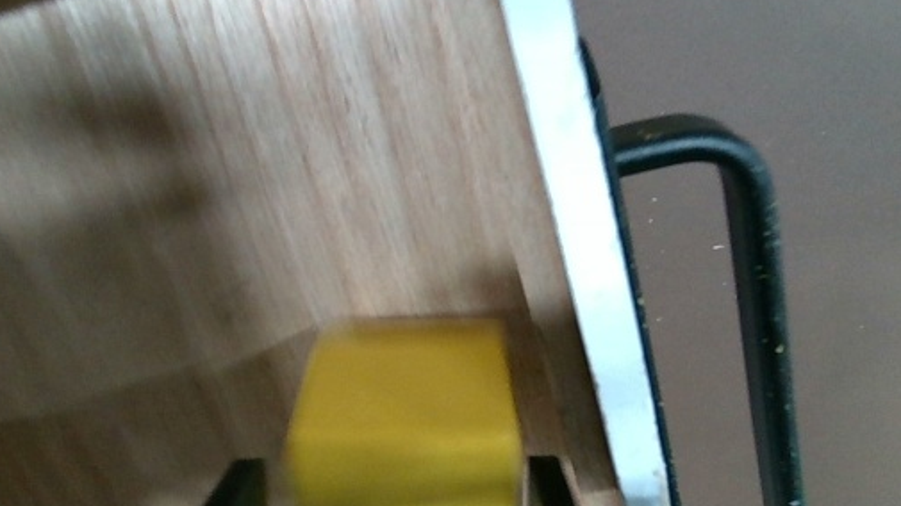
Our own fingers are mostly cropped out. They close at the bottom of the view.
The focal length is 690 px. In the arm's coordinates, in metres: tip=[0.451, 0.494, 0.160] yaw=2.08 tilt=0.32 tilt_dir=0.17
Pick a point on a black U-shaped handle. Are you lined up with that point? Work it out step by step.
Black U-shaped handle: at (677, 139)
Spot straight below the gripper: (396, 487)
Offset right in the image ~ 0.057 m
Offset up in the image ~ 0.084 m
Image right, in the arm's axes = (cos(yaw), sin(yaw)) = (cos(2.08), sin(2.08)) = (-0.487, 0.873)
Image up, in the arm's axes = (-sin(yaw), cos(yaw)) = (-0.873, -0.487)
Move = offset right * image right + offset up * image up = 0.057 * (-0.487, 0.873) + 0.084 * (-0.873, -0.487) = (-0.101, 0.009) m
Target = tip + move = (0.451, 0.494) + (-0.101, 0.009) = (0.350, 0.503) m
Distance to move = sqrt((-0.101)**2 + 0.009**2) = 0.101 m
Lined up (within 0.02 m)? 0.101 >= 0.02, so no
